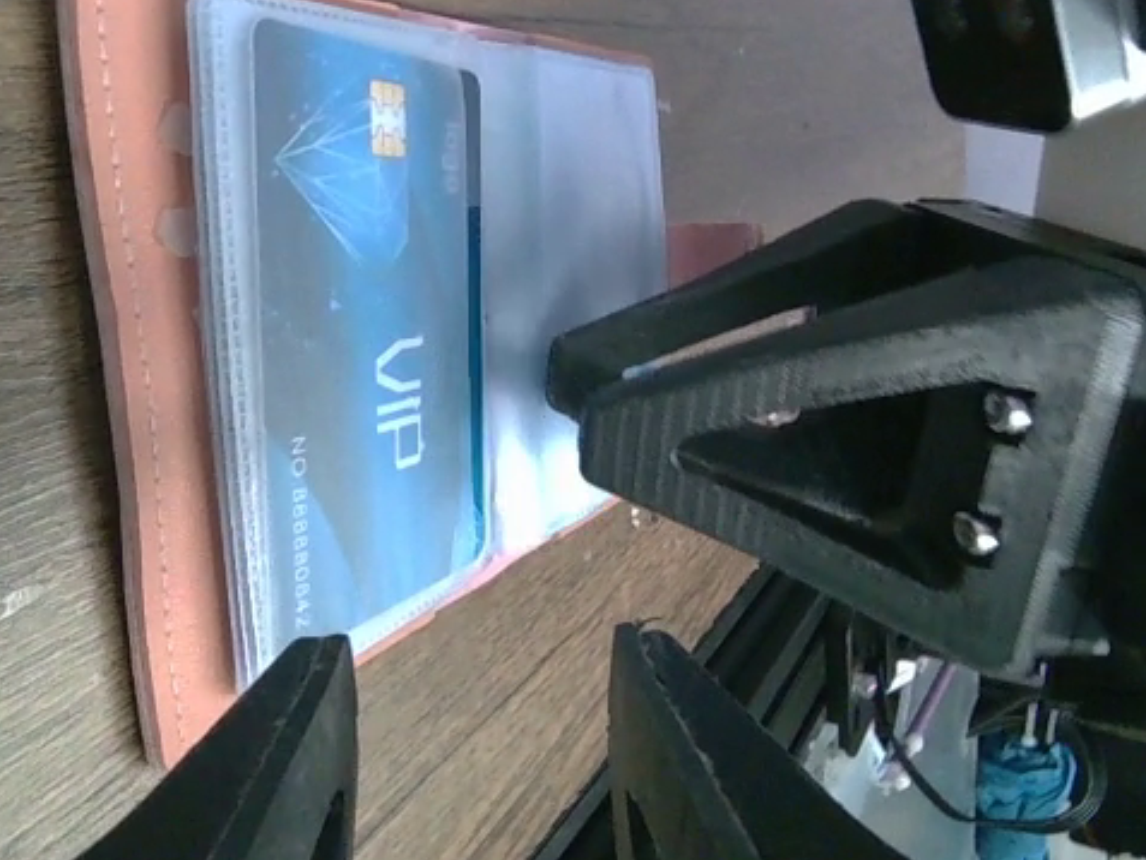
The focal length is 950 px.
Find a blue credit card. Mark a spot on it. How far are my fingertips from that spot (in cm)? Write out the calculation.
Where the fingertips would meet: pixel (484, 689), depth ≈ 9.5 cm
Blue credit card: pixel (368, 315), depth ≈ 13.9 cm
Forward = object depth − fingertip depth = 13.9 − 9.5 = 4.4 cm
Right of the fingertips ≈ -1.7 cm
Down from the fingertips ≈ -3.9 cm
Distance = √(forward² + right² + down²) = √(4.4² + (-1.7)² + (-3.9)²) = 6.1 cm
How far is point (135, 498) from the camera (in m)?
0.115
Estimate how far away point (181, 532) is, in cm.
11.9
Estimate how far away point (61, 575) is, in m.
0.113
